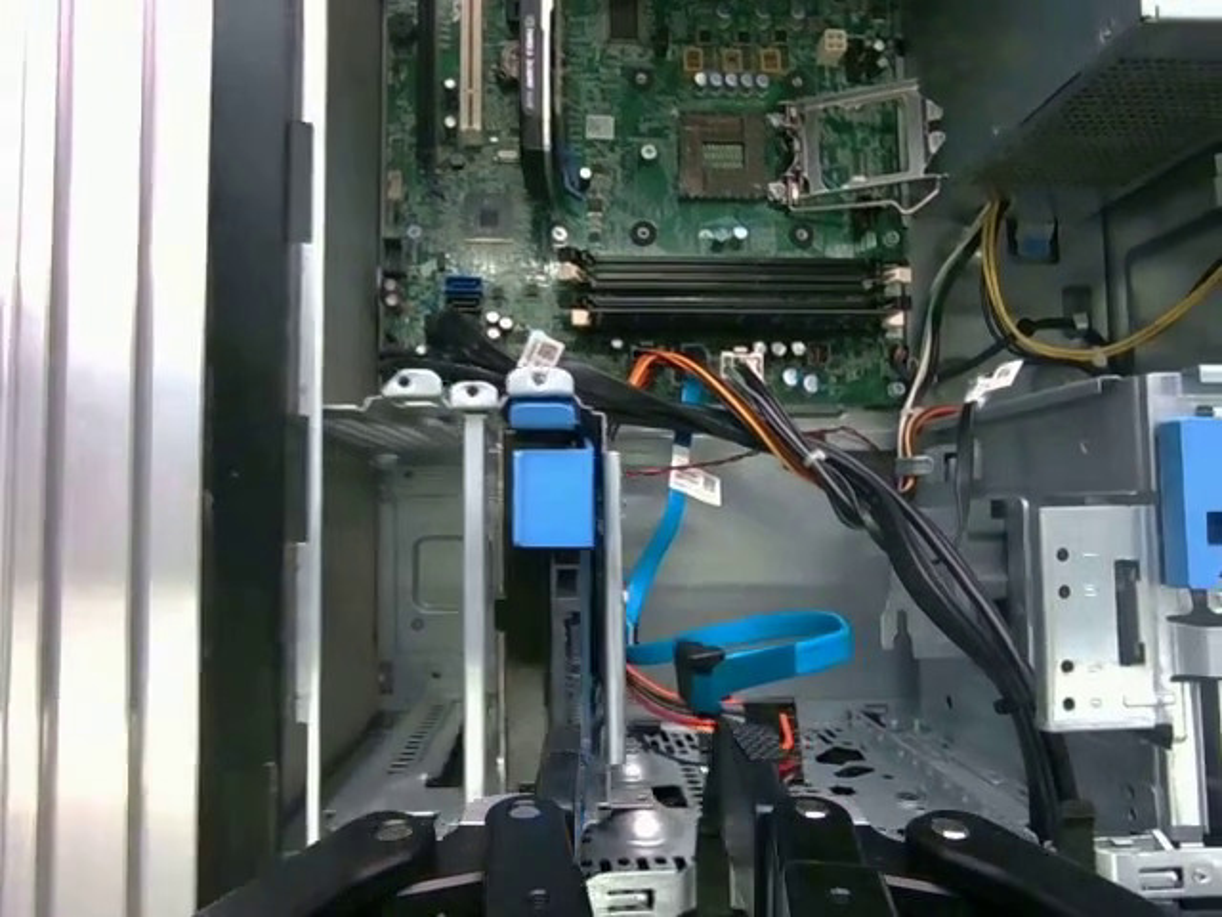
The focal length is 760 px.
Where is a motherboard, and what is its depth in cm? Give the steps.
Position in the image: (625, 176)
Opposite edges: (384, 196), (911, 207)
Span in the image = sqrt((911 - 384)^2 + (207 - 196)^2) = 527 px
Actual span: about 24.2 cm
Depth = focal length * actual span / span in the image = 760 * 24.2 / 527 = 34.9 cm
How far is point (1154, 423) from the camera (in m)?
0.210
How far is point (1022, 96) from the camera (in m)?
0.277
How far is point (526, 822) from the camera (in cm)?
10.8
